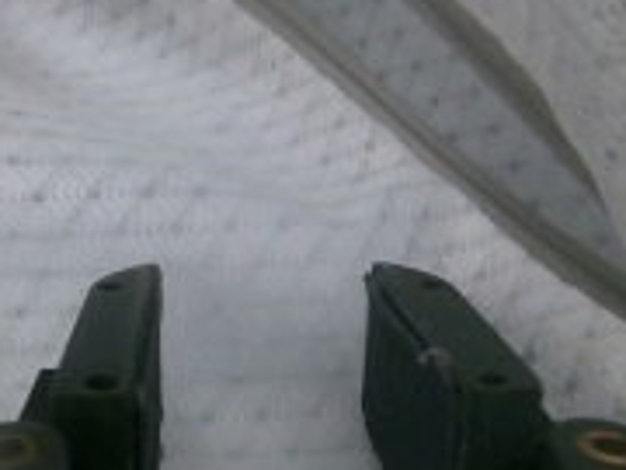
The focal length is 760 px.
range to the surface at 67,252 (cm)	12
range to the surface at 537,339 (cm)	12
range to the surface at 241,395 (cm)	11
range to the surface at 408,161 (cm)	14
